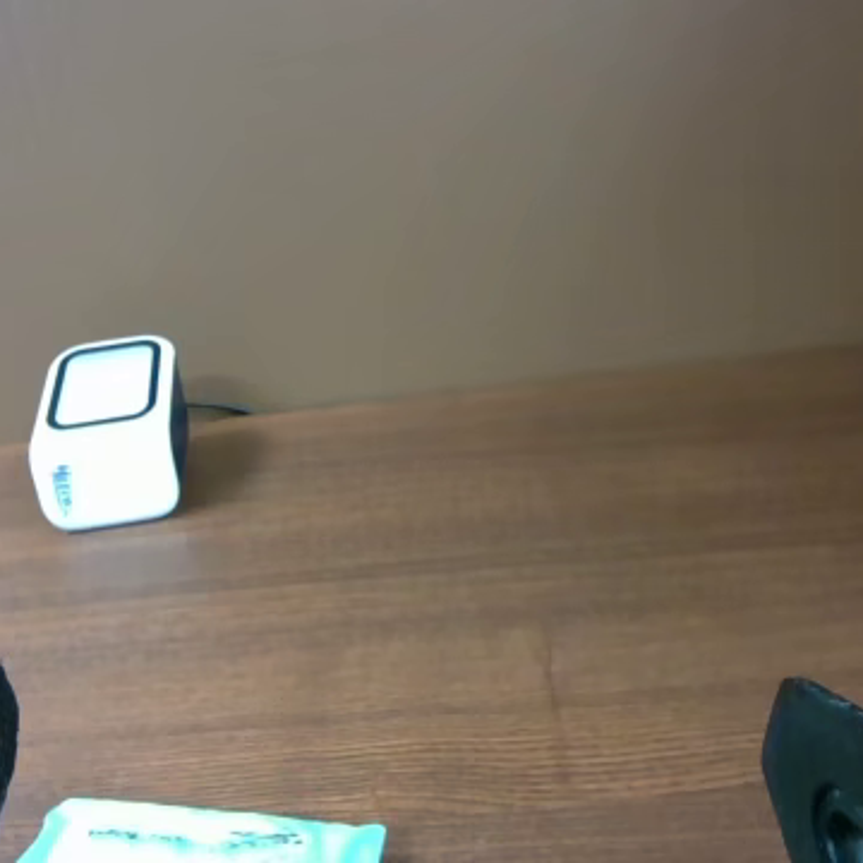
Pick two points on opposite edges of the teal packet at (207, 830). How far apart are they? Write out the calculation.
Real size ≈ 12.2 cm
Endpoints: (41, 830), (384, 830)
Apparent size = 384 − 41 = 343 px
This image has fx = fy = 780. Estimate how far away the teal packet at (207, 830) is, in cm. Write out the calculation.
Distance = focal length × real size ÷ apparent size = 780 × 12.2 ÷ 343 = 27.7 cm
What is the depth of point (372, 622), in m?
0.39
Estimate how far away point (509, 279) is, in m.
0.60
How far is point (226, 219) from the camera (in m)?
0.57
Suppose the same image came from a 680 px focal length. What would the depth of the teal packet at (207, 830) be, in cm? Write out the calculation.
Distance = focal length × real size ÷ apparent size = 680 × 12.2 ÷ 343 = 24.2 cm
